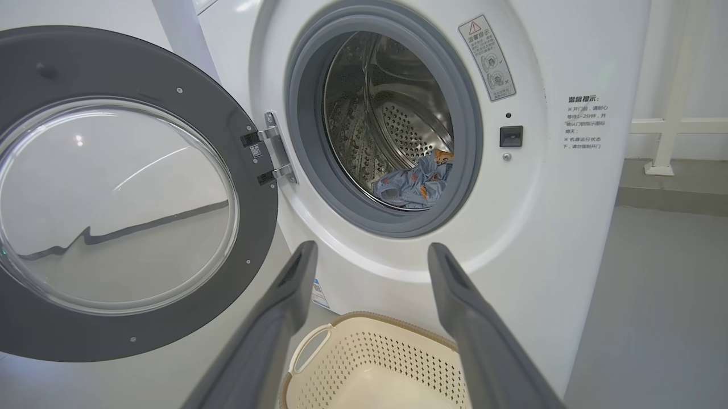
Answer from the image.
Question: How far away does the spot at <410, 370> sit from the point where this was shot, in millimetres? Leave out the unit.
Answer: 507

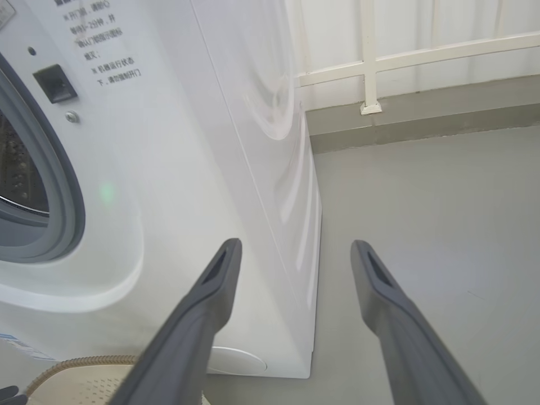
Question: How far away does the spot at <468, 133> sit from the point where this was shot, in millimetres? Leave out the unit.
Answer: 858

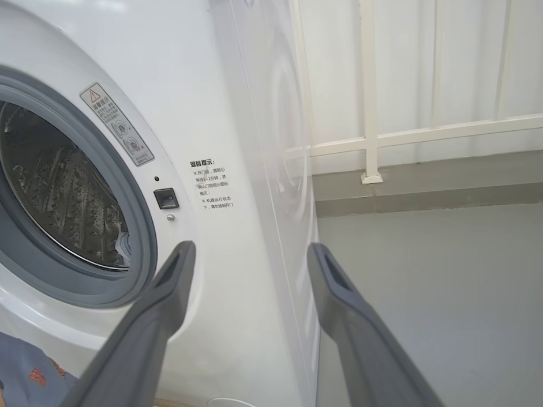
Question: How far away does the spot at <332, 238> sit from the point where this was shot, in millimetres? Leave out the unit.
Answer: 973

